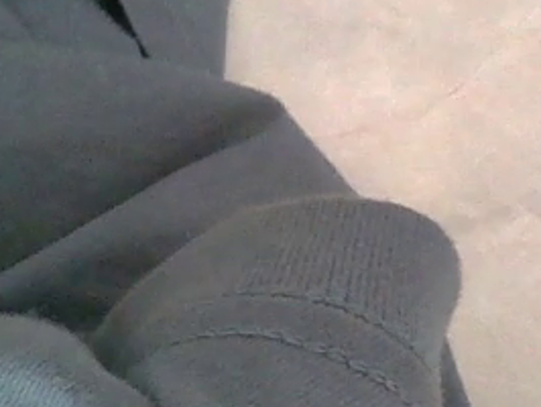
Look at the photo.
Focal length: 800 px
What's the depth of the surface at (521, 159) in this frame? Around 0.279 m
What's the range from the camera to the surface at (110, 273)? Around 0.203 m
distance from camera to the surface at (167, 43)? Around 0.240 m
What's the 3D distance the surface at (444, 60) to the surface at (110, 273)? Around 0.140 m
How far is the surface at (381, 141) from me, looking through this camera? Around 0.267 m
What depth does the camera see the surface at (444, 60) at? Around 0.275 m
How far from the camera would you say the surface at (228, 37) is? Around 0.256 m
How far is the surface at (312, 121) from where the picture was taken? Around 0.261 m
